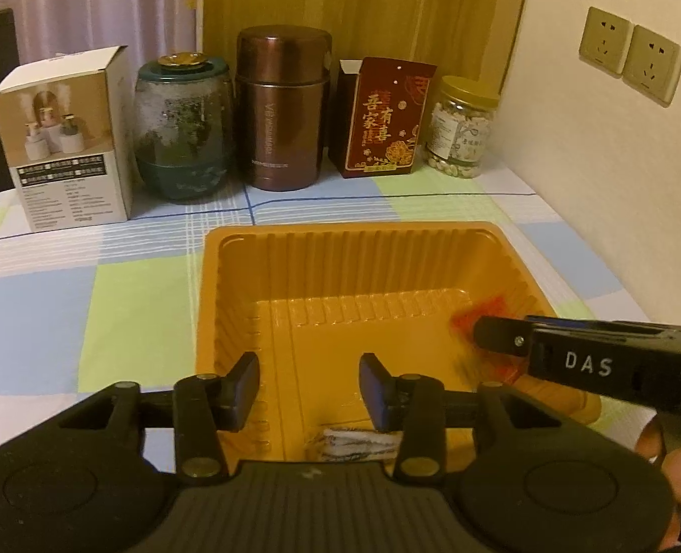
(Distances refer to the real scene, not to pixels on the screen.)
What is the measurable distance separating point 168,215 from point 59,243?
0.136 metres

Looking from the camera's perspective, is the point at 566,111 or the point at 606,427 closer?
the point at 606,427

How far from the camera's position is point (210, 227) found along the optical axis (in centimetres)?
39.0

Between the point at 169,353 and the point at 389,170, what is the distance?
1.242 ft

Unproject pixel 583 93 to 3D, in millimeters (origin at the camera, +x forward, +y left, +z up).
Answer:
(424, -373, 270)

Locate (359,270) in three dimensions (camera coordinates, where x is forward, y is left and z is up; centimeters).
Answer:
(33.5, -1.7, 0.6)

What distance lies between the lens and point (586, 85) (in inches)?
16.28

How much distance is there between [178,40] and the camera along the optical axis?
3.136 ft

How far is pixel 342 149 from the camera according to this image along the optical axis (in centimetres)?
47.2

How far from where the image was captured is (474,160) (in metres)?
0.531

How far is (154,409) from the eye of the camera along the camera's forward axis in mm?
87

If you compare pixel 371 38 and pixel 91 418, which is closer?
pixel 91 418

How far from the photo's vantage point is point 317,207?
0.441 meters

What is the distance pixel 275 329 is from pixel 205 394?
0.220m

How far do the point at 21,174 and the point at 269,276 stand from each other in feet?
0.986

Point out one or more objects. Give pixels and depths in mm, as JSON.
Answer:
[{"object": "white wrapped snack", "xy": [350, 442], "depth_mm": 167}]

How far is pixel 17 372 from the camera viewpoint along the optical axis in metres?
0.221

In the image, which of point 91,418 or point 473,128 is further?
point 473,128
